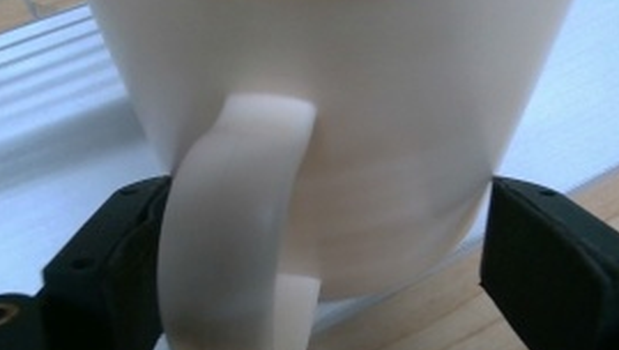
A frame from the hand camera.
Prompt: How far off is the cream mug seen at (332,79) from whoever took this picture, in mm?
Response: 60 millimeters.

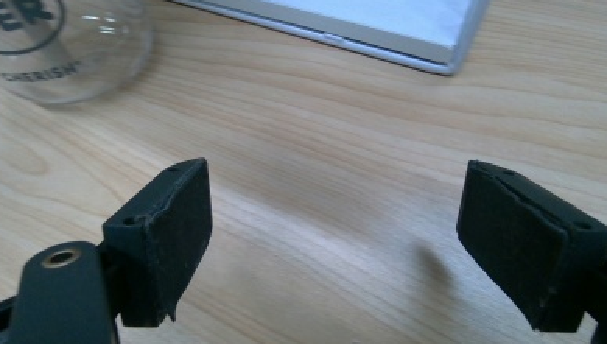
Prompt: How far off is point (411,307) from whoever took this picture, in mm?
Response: 103 millimeters.

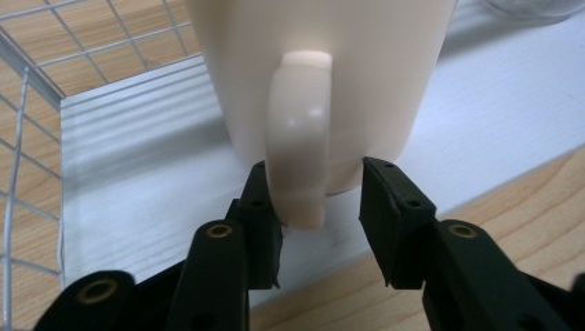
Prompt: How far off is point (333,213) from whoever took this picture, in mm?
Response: 128 millimeters.

